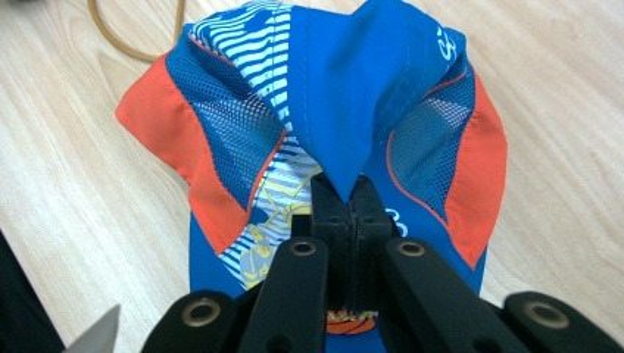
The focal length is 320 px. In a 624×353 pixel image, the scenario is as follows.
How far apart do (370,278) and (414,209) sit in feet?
0.218

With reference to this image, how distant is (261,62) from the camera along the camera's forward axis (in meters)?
0.108

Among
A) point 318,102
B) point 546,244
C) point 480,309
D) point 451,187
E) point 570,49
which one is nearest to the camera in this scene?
point 480,309

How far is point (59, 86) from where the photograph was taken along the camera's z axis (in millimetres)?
245

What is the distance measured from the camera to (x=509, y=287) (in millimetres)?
202

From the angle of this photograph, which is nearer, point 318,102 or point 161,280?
point 318,102

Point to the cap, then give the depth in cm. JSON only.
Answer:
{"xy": [324, 111], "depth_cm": 10.4}

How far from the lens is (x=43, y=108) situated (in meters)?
0.242

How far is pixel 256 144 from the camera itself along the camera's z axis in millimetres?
134

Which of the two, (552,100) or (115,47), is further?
(115,47)

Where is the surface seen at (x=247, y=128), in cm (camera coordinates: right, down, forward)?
(-2.6, -2.0, 13.4)

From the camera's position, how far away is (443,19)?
240 mm

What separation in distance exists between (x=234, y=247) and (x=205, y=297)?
0.087m

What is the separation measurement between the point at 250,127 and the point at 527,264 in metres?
0.195

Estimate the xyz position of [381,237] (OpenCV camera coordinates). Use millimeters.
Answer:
(18, 15, 81)

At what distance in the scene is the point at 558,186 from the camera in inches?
8.37

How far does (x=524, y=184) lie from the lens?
214 millimetres

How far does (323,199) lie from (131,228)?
0.182 meters
